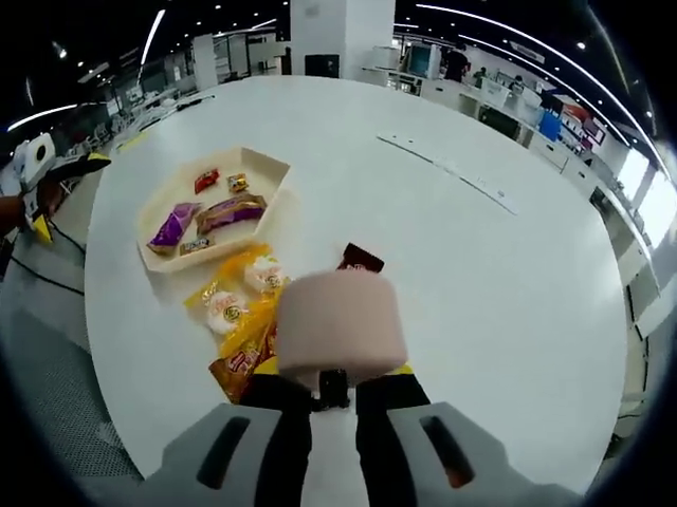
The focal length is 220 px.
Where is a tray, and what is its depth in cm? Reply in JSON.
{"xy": [257, 167], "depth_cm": 28.0}
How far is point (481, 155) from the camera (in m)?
0.40
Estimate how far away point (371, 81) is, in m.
2.36
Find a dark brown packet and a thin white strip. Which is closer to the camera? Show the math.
Dark brown packet: at (361, 257), depth ≈ 19.8 cm
Thin white strip: at (450, 174), depth ≈ 32.2 cm
Depths: 19.8 < 32.2
Closer: dark brown packet
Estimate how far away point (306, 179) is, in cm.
29.1
